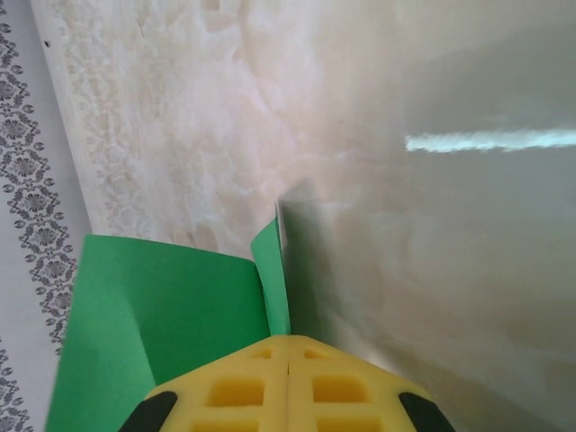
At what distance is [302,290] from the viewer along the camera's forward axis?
0.377 ft

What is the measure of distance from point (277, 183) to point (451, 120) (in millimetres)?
59

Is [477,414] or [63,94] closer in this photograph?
[477,414]

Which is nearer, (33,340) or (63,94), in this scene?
(63,94)

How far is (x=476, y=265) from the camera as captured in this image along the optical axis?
66 mm

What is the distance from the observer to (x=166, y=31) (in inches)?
6.05

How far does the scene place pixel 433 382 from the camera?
80mm

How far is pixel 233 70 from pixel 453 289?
9.4 centimetres

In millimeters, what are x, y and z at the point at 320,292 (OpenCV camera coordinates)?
(10, 22, 107)

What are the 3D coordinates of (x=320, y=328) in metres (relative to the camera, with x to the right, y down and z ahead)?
(0.010, 0.034, 0.111)

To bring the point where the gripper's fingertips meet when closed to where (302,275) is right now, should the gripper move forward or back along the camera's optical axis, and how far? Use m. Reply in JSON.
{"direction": "forward", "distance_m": 0.020}

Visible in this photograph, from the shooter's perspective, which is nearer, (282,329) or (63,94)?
(282,329)

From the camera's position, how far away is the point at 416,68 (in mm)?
66

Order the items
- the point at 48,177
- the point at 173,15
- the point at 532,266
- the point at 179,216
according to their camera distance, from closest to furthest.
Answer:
1. the point at 532,266
2. the point at 173,15
3. the point at 179,216
4. the point at 48,177

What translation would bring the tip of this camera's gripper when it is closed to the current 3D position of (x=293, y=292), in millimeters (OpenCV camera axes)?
(1, -11, 26)

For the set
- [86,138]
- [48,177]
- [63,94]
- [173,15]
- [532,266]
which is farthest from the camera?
[48,177]

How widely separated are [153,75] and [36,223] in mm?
536

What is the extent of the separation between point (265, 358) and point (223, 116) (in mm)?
88

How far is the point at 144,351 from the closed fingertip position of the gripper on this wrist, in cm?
4.0

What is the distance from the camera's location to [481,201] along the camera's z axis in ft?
0.204

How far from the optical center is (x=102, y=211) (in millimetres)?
442

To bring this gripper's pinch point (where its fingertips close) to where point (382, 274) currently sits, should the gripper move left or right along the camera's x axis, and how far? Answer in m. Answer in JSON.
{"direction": "right", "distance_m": 0.022}

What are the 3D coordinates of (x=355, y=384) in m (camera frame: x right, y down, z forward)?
(0.013, 0.033, 0.070)

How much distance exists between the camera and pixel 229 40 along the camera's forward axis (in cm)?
11.5

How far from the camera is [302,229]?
0.107 metres

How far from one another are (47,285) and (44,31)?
0.399m
